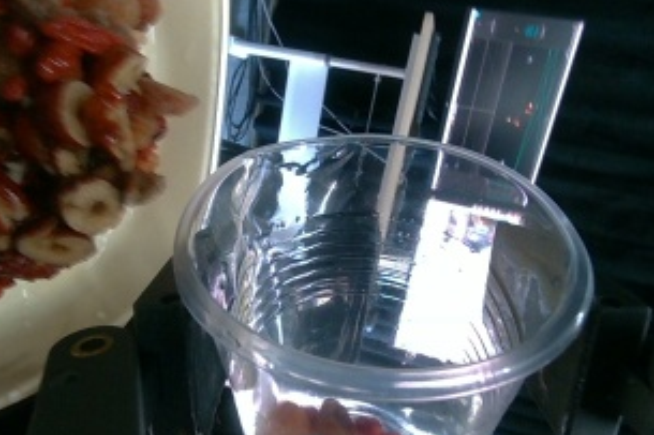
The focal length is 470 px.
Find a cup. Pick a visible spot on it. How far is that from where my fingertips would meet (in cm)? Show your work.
Where the fingertips would meet: pixel (355, 264), depth: about 11.2 cm
Cup: pixel (384, 264), depth: about 13.7 cm
Forward = object depth - fingertip depth = 13.7 - 11.2 = 2.5 cm
Right of the fingertips: about 1.1 cm
Down from the fingertips: about 0.1 cm
Total distance = sqrt(forward^2 + right^2 + down^2) = sqrt(2.5^2 + 1.1^2 + 0.1^2) = 2.7 cm
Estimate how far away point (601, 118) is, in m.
1.83
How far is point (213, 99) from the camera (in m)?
0.18
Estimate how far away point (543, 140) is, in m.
1.66
